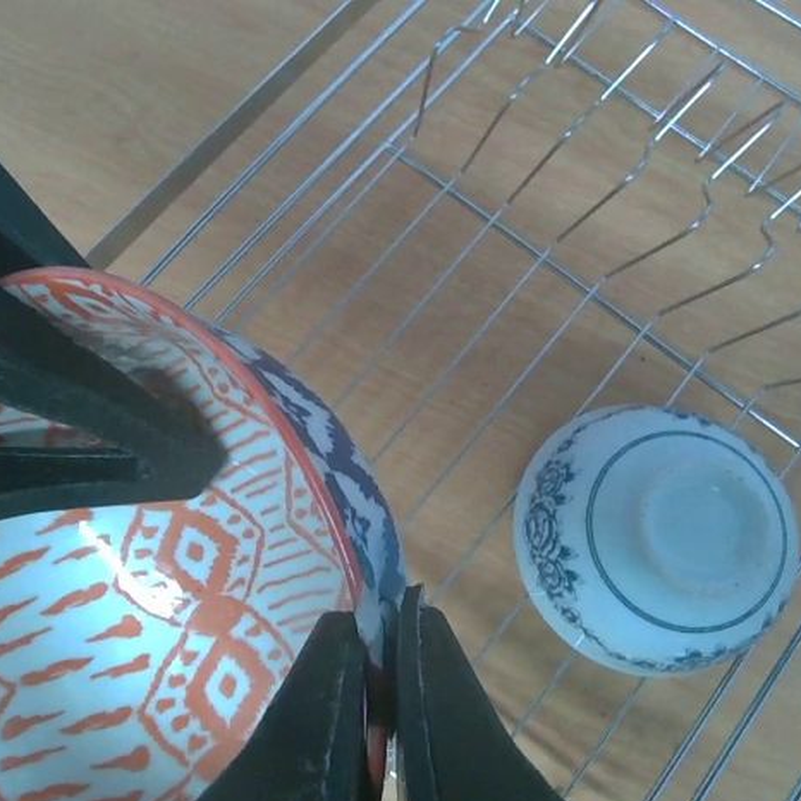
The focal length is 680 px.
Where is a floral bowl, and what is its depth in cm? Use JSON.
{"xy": [659, 531], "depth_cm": 24.4}
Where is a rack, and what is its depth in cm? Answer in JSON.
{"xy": [509, 241], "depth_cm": 36.4}
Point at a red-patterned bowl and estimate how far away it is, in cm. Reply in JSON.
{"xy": [86, 660], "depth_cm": 14.4}
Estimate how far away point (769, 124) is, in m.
0.378
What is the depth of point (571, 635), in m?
0.275
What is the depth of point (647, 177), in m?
0.375
